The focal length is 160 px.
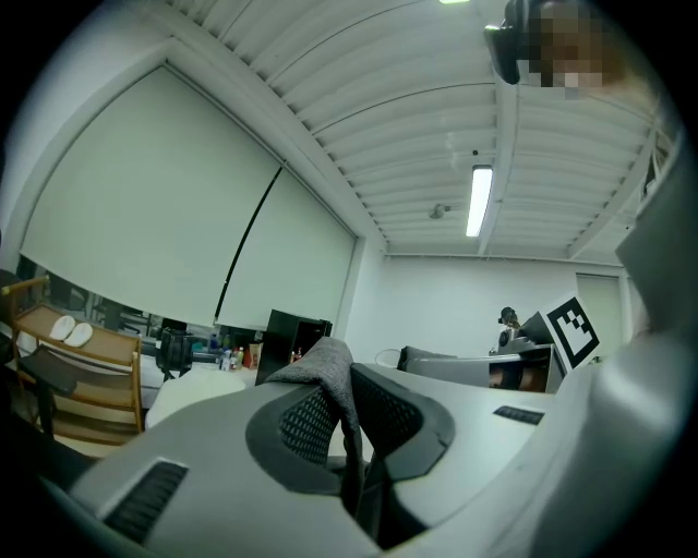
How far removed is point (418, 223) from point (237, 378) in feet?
10.64

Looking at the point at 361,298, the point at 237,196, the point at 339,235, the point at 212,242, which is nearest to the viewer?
the point at 212,242

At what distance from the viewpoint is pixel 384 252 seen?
11.698 ft

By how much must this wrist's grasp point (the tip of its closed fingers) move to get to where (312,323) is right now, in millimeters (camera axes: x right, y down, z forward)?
(-320, 319, 1233)

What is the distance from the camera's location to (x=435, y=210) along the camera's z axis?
1815 mm

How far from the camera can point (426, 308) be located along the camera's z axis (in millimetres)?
3007

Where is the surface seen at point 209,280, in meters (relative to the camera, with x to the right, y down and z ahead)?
(-1.124, 0.012, 1.095)

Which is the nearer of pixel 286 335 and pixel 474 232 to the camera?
pixel 286 335

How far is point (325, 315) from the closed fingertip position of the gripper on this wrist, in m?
2.36

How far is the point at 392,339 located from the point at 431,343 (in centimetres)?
75.6

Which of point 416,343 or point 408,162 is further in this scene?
point 416,343

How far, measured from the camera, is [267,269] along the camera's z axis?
1.56 meters

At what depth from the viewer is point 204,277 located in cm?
105.6

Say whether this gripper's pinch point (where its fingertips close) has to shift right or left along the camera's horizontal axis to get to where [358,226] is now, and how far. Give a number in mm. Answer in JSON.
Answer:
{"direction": "right", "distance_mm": 138}

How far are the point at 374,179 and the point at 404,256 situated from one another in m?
1.97

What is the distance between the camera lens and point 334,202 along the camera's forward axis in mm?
2180

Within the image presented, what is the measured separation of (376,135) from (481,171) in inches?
43.27

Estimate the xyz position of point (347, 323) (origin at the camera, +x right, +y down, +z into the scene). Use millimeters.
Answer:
(-33, 697, 2543)

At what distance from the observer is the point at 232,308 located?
1.27 meters

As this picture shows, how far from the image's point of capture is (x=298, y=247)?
74.23 inches

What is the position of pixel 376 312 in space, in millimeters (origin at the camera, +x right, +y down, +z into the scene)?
(577, 701, 3401)

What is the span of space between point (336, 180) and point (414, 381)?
2345 mm

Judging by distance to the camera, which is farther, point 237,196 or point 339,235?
point 339,235

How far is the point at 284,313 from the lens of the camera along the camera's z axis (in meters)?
1.28

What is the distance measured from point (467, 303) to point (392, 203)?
228.8cm

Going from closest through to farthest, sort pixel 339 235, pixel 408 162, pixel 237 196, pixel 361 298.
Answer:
pixel 237 196 < pixel 408 162 < pixel 339 235 < pixel 361 298

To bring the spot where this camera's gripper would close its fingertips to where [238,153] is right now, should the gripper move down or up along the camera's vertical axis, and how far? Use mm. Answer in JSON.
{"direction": "up", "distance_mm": 1226}
